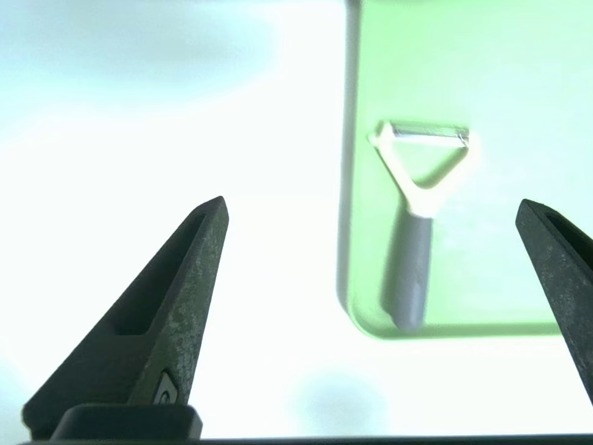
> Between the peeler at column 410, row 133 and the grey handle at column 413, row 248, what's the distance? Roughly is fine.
3in
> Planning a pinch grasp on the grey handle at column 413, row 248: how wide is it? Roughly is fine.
1in
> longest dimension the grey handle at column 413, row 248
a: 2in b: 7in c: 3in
c
